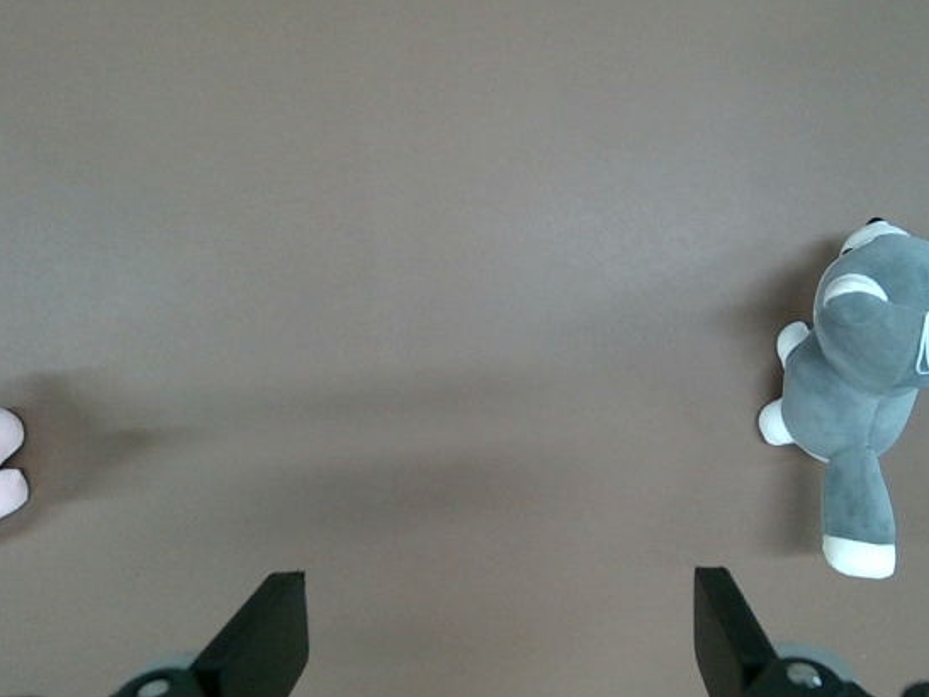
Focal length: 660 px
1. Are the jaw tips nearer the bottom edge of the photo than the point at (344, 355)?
Yes.
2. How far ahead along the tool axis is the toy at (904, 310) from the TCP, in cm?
Around 29.0 centimetres to go.
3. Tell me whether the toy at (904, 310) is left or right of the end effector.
That's right.
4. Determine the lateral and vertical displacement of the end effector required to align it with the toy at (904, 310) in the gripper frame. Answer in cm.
Move 26.1 centimetres right and 4.6 centimetres up.
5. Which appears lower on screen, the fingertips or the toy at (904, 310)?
The fingertips are lower in the camera image.
